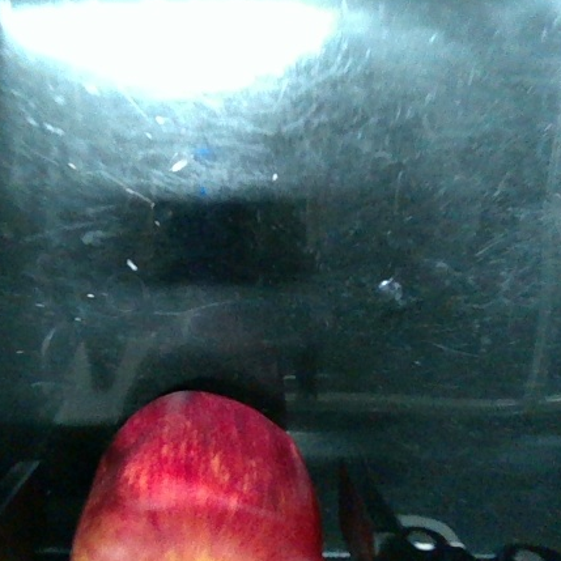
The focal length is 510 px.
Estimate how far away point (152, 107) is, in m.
0.150
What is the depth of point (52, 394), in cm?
17.8
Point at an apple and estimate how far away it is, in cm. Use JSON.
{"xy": [203, 502], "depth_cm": 12.7}
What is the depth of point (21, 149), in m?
0.155
